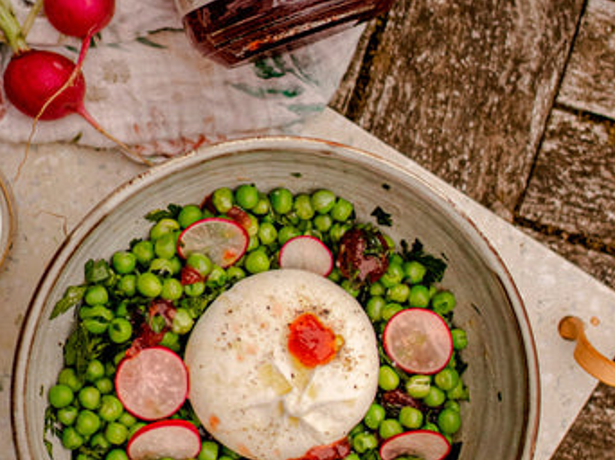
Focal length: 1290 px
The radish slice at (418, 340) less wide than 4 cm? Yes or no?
yes
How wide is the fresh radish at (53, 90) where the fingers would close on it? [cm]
about 2.7 cm
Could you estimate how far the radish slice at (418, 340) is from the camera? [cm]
about 48.6 cm
